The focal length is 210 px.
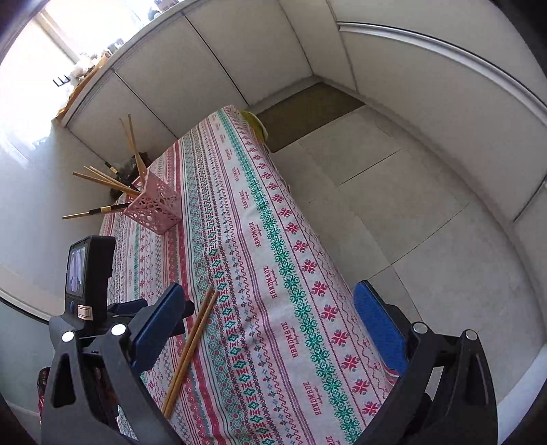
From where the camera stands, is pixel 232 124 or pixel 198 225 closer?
pixel 198 225

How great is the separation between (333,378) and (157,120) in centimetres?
114.2

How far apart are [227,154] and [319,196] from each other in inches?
13.39

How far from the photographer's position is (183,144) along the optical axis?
1.758 feet

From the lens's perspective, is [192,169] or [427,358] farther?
[192,169]

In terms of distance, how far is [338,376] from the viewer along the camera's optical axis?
0.156 meters

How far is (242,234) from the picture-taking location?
285mm

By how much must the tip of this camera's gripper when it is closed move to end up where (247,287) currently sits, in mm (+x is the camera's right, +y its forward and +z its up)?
(-29, 120, -38)

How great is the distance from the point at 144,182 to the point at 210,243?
0.167 meters

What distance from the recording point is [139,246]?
1.341ft

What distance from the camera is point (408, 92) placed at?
422mm

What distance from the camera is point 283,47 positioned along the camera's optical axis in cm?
75.1

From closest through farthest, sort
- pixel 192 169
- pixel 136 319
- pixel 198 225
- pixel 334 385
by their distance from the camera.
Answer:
pixel 136 319
pixel 334 385
pixel 198 225
pixel 192 169

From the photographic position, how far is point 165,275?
329 millimetres

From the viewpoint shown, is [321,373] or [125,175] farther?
[125,175]

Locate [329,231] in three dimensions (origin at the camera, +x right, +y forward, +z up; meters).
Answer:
(0.166, 0.577, -0.014)

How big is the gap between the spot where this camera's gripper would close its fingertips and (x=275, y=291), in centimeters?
10.6

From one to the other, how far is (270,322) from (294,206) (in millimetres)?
161

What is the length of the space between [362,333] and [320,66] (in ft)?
3.557

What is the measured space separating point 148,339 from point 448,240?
619 mm

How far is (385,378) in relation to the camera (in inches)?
5.52

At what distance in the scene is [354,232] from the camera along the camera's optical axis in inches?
21.37

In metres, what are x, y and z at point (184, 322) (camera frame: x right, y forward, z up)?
(-0.124, 0.265, -0.139)

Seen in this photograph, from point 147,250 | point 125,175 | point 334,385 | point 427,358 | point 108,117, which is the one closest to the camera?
point 427,358

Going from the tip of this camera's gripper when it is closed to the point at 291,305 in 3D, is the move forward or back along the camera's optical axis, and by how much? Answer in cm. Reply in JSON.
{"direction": "forward", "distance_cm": 8.4}

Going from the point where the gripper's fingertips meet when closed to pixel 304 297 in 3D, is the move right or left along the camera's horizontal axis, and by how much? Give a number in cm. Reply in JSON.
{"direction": "right", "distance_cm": 3.5}

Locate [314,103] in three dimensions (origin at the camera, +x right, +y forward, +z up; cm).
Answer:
(21.7, 89.3, 60.4)
